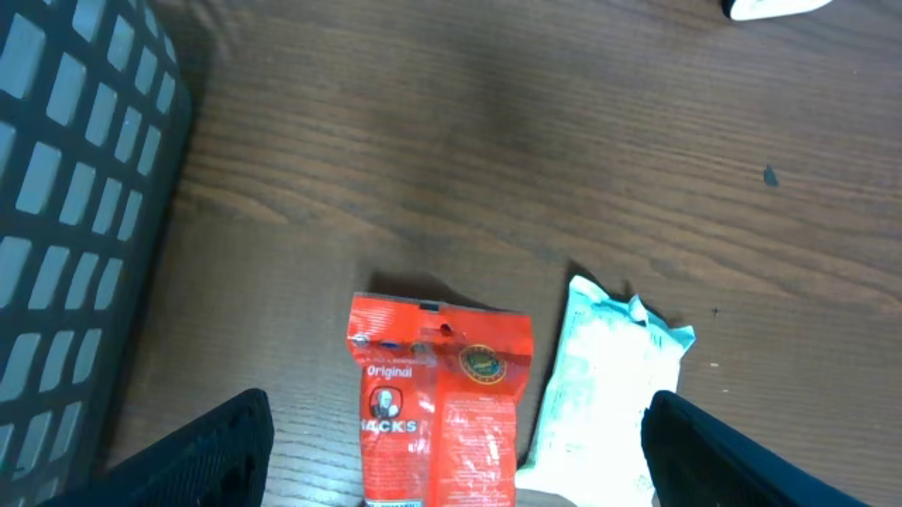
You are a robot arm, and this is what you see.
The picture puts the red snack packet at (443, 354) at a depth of twenty-six centimetres.
